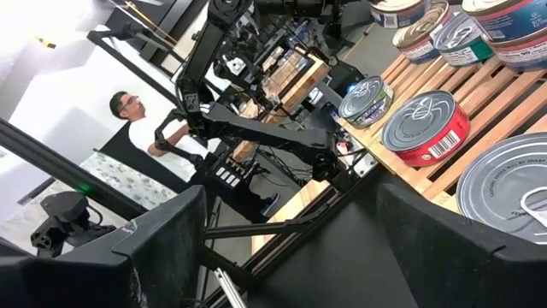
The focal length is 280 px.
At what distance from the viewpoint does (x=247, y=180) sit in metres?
2.01

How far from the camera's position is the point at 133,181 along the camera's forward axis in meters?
3.44

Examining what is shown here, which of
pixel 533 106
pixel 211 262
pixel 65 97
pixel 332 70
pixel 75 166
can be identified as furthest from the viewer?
pixel 65 97

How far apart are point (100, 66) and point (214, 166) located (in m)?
2.82

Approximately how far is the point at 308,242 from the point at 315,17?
479 mm

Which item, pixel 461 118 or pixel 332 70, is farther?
pixel 332 70

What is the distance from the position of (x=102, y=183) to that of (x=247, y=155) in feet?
3.96

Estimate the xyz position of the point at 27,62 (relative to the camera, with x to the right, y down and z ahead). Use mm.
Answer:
(-2813, -1049, 3187)

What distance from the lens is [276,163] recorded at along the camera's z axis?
189.0cm

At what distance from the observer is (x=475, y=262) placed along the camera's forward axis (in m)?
0.06

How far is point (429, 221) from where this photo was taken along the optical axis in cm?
7.7

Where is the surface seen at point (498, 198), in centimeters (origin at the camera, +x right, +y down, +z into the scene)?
(15.9, 3.1, 19.3)

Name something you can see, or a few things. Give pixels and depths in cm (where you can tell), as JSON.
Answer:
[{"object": "person", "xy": [140, 128]}, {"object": "red-sided tin", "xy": [425, 128], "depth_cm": 29.0}]

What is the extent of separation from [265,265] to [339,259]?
0.769 ft

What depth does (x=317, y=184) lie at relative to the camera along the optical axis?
78.5cm

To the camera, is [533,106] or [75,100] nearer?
[533,106]

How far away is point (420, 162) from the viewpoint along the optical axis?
0.29 meters

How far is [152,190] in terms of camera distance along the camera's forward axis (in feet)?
11.74
